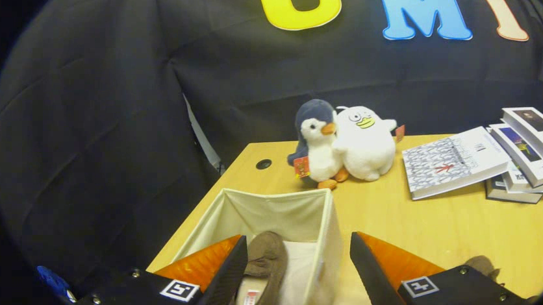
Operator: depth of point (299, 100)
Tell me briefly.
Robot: Close to 77.3 cm.
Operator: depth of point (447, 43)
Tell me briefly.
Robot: Close to 42.3 cm.
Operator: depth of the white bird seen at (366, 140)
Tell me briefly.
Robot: Close to 43.2 cm.
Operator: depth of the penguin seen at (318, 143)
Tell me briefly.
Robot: Close to 46.2 cm.
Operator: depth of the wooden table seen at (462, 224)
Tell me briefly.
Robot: Close to 26.0 cm.
